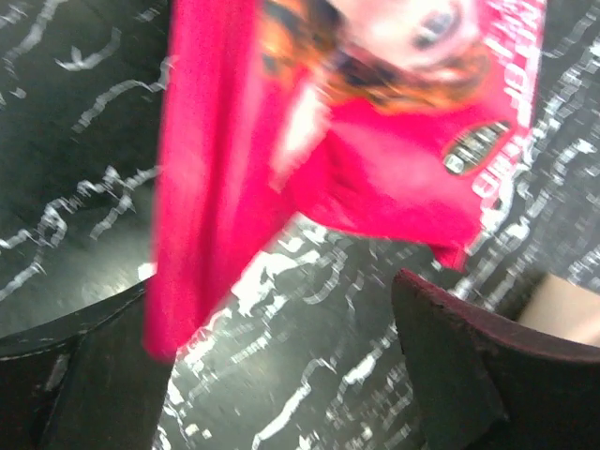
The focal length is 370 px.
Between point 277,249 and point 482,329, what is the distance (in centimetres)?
14.4

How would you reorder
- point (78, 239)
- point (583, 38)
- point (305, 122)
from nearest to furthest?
point (305, 122) < point (78, 239) < point (583, 38)

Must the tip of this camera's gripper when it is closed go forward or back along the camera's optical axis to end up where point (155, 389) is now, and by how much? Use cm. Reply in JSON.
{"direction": "back", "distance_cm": 3.6}

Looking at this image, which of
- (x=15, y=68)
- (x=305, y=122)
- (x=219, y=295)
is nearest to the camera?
(x=219, y=295)

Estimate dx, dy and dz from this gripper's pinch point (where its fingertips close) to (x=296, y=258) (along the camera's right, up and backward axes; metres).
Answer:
(0.004, 0.000, -0.075)

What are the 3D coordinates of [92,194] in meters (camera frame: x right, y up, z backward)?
(-0.091, 0.015, -0.165)

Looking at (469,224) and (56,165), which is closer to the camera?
(56,165)

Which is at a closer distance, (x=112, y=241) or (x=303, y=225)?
(x=112, y=241)

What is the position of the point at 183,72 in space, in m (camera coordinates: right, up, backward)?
(-0.019, 0.027, -0.064)

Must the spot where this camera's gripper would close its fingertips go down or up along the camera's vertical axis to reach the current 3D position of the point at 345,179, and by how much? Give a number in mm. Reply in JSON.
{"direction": "up", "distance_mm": 39}

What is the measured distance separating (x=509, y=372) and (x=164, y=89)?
16.7 centimetres

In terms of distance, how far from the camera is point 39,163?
0.15 meters

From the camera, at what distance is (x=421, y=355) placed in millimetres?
112

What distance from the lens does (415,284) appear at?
0.12 m

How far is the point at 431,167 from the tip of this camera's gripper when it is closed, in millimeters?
78

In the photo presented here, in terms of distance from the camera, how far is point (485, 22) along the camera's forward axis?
15.3cm

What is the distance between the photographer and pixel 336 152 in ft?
0.45

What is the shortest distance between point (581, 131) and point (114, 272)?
38.5 centimetres

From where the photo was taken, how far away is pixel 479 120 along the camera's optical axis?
0.15 meters

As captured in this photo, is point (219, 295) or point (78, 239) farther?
point (78, 239)

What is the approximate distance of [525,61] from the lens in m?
0.18

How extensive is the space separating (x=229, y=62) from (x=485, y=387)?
0.08 meters

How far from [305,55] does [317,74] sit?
0.01 m

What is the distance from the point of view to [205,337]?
8.31 inches

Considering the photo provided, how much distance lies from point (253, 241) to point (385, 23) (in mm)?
64

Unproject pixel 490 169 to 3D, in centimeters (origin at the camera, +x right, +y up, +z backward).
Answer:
(9.8, 2.9, -18.0)

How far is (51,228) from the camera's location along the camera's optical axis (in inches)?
6.38
